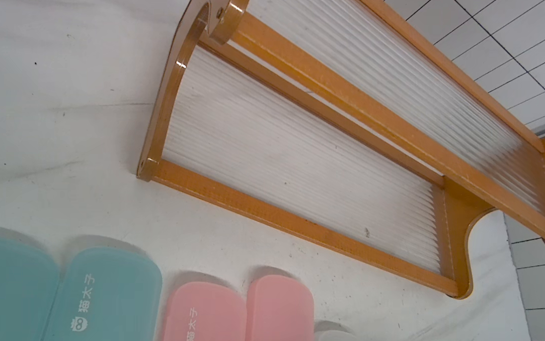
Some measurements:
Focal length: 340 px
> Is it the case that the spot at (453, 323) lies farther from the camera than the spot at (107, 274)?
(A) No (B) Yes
B
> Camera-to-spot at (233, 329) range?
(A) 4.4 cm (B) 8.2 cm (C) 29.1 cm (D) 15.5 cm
C
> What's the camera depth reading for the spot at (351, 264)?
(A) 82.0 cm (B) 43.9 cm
B
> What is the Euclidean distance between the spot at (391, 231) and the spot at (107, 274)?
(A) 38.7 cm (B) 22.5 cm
A
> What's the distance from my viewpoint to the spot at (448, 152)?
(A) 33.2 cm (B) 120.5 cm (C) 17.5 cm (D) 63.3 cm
A
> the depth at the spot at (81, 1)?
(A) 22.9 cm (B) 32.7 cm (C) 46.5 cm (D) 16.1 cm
B
